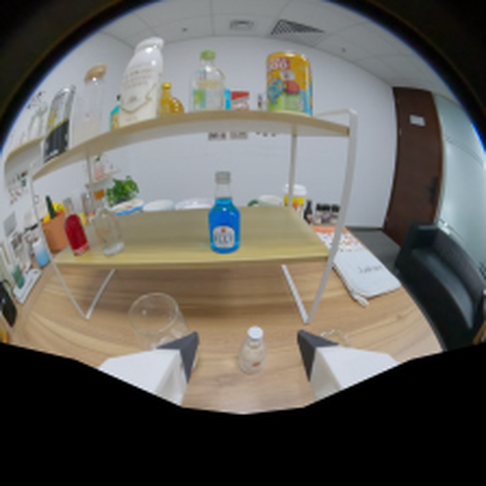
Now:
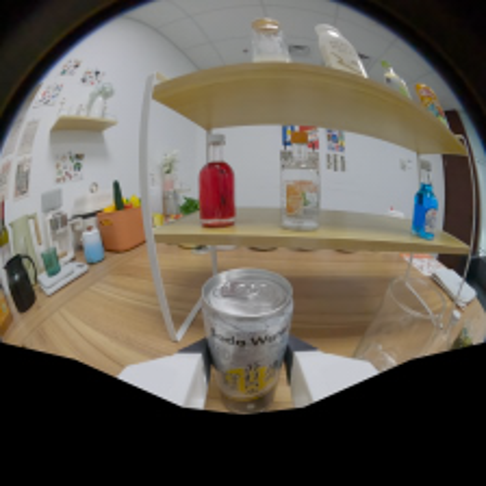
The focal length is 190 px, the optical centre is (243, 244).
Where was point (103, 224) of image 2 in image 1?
[45, 232]
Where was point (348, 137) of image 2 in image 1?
hidden
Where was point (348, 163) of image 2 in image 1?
hidden
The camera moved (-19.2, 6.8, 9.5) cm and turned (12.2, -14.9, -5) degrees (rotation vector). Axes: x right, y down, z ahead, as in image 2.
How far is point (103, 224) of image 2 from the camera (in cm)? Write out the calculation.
Same point in image 1: (45, 232)
Lens distortion: too large to triangulate
Estimated depth ≈ 55.0 cm
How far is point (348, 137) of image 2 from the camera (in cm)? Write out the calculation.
Same point in image 1: hidden, so can't triangulate
Estimated depth ≈ 155.1 cm
